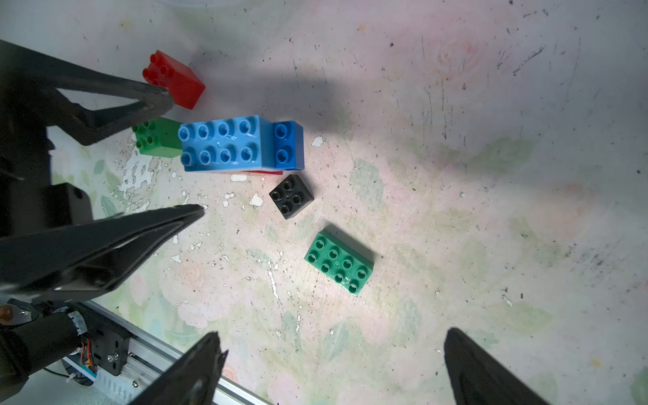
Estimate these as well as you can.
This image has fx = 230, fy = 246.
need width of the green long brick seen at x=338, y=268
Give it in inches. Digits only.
1.4
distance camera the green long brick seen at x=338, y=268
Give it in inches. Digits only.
9.0
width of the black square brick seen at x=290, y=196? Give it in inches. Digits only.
1.4
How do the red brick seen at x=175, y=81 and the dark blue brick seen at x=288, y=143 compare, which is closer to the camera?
dark blue brick
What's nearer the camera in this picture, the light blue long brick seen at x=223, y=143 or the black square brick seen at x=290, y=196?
light blue long brick
